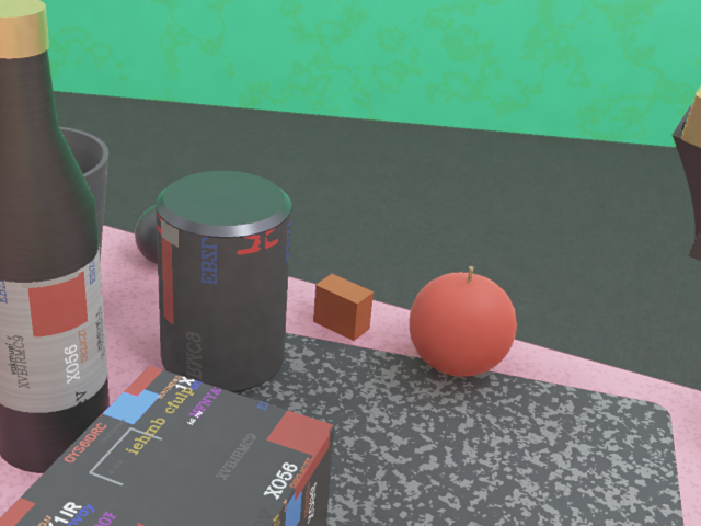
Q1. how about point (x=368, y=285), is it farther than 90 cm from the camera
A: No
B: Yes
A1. B

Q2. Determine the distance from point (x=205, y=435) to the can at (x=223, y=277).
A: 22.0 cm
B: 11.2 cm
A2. B

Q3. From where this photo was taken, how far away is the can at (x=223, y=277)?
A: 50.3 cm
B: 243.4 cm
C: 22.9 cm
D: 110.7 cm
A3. A

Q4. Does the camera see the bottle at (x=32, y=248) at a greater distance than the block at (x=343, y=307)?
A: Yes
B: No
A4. B

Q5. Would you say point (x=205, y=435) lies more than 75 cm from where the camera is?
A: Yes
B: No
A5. B

